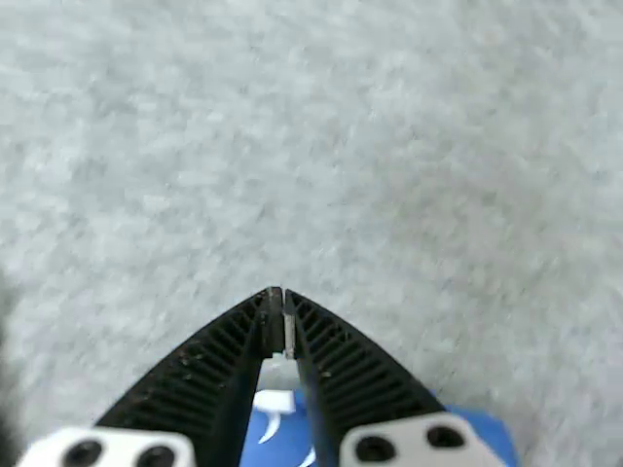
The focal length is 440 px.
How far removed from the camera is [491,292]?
0.756ft

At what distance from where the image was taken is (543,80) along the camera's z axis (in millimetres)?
225

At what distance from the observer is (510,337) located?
9.19 inches

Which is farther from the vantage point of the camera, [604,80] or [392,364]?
[604,80]

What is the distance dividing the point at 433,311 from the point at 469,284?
0.023m

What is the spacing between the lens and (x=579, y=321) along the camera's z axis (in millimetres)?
237

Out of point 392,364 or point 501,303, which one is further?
point 501,303

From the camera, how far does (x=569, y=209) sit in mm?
232

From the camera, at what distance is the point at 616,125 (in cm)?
23.1

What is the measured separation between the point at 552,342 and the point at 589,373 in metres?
0.029

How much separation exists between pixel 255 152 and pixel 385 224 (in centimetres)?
7.4

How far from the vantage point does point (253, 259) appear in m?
0.219

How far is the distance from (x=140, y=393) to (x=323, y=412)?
0.117 feet

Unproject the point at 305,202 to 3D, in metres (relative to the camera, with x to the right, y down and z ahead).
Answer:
(0.002, -0.013, 0.218)

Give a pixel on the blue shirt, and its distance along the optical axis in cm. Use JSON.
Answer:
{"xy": [282, 428], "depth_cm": 21.4}

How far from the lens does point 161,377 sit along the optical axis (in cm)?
9.1

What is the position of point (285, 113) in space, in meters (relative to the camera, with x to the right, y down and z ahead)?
(-0.007, -0.056, 0.214)

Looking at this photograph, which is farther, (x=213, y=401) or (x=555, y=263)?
(x=555, y=263)
